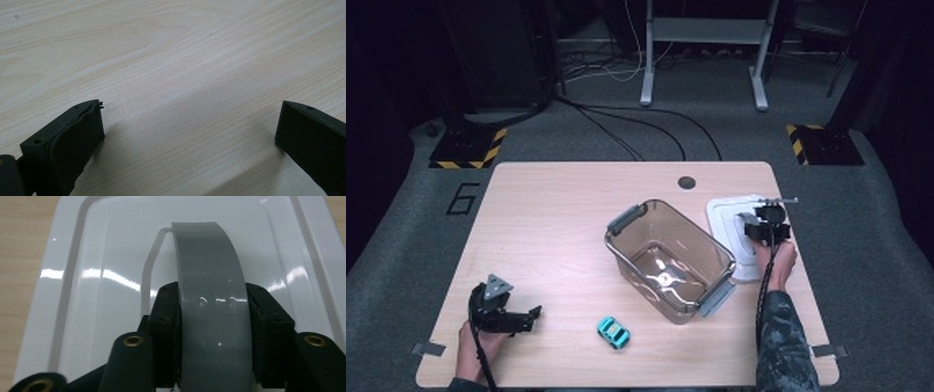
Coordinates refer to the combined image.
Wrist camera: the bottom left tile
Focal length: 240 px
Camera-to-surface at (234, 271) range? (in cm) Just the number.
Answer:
8.6
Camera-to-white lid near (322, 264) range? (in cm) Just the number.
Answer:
13.3
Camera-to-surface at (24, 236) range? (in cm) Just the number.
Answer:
16.9
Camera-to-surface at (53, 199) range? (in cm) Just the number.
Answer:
17.9
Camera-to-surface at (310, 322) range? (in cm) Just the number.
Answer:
12.4
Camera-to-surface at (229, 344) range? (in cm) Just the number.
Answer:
7.6
